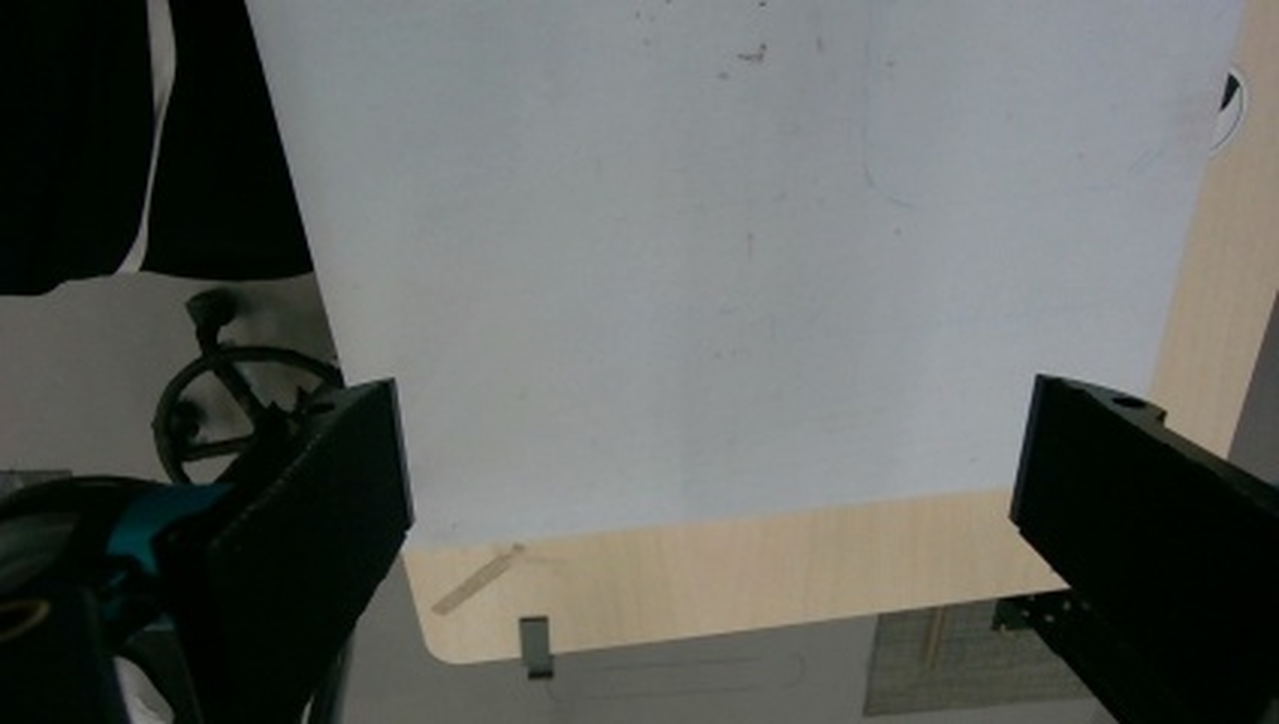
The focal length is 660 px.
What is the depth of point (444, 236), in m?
0.361
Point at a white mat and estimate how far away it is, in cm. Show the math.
Location: (725, 239)
Edge pixels: (318, 273), (1174, 273)
Apparent size = 1174 - 318 = 856 px
True size ~ 51.5 cm
Depth = focal length * true size / apparent size = 660 * 51.5 / 856 = 39.7 cm
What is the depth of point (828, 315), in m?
0.398
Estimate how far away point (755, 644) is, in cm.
145.2
